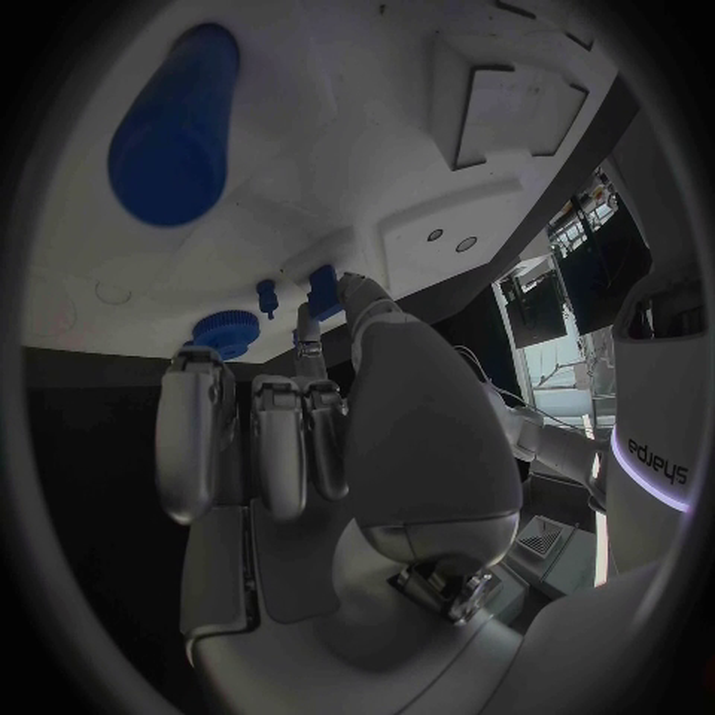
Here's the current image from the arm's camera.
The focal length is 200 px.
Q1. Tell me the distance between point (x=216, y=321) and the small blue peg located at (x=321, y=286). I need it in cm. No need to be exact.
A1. 9 cm.

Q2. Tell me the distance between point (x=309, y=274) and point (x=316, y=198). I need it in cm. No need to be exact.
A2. 5 cm.

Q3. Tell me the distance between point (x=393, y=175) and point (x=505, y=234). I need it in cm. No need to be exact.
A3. 17 cm.

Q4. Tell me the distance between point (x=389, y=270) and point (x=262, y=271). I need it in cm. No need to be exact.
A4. 10 cm.

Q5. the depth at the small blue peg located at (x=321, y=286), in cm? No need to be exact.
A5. 13 cm.

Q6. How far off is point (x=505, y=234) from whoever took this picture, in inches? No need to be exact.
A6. 6 in.

